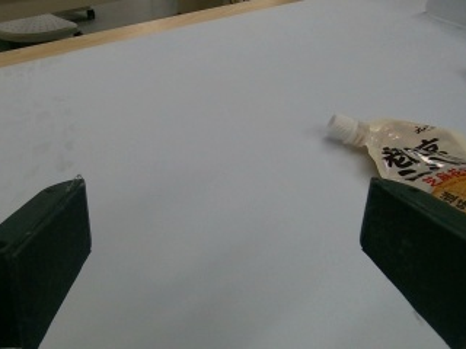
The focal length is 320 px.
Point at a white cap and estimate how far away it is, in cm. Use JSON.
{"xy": [341, 125], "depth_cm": 23.6}
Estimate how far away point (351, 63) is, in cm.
34.3
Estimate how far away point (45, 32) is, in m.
1.591
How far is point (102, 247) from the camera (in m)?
0.185
